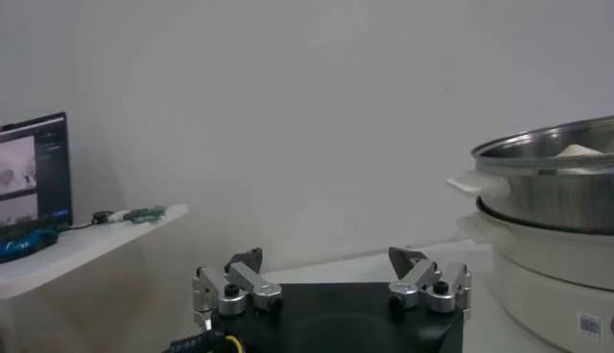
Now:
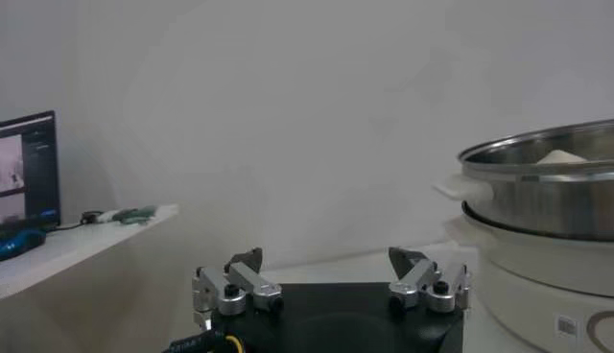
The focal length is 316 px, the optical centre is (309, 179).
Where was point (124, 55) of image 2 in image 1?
[133, 56]
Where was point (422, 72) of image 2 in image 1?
[432, 68]
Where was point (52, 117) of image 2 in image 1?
[63, 118]
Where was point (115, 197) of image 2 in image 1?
[124, 197]
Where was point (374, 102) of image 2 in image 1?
[383, 99]
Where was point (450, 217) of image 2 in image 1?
[464, 214]
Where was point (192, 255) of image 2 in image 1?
[200, 254]
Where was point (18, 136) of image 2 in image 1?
[31, 138]
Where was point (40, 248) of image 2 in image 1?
[52, 247]
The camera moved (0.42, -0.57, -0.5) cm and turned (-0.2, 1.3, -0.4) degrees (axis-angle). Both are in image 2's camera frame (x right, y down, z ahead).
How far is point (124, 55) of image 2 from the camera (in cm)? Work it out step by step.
In image 1: (133, 56)
Lens distortion: small
With the camera's turn undone = (133, 56) rotated by (0.2, -1.3, 0.4) degrees = (124, 52)
Disparity in y = 52 - 55 = -3 px, too small to triangulate
Depth by eye ~ 71.4 cm
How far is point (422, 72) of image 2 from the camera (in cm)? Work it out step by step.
In image 1: (432, 68)
Lens distortion: small
With the camera's turn undone = (432, 68) rotated by (0.2, -1.3, 0.4) degrees = (425, 69)
Disparity in x = 425 - 422 = 3 px, too small to triangulate
Depth by eye ~ 65.0 cm
